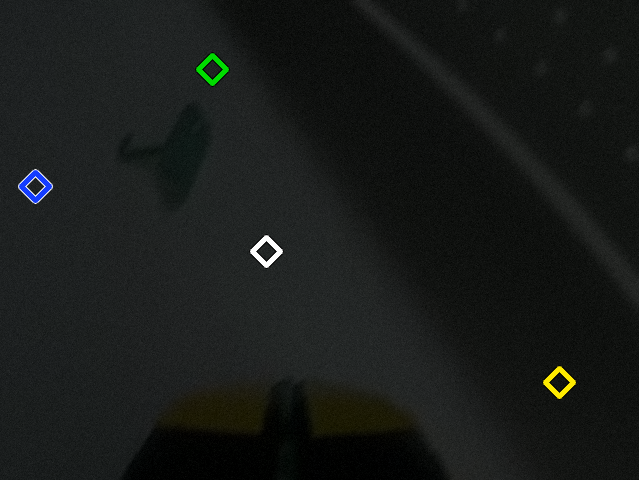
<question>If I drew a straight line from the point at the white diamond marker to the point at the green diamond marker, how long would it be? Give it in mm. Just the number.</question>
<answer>119</answer>
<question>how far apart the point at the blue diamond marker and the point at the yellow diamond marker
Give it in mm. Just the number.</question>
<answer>239</answer>
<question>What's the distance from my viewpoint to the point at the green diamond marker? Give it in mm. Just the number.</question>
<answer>241</answer>
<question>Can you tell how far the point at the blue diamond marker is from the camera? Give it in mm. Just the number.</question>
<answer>197</answer>
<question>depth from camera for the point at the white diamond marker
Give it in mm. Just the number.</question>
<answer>183</answer>
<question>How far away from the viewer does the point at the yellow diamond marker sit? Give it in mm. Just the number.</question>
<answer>155</answer>
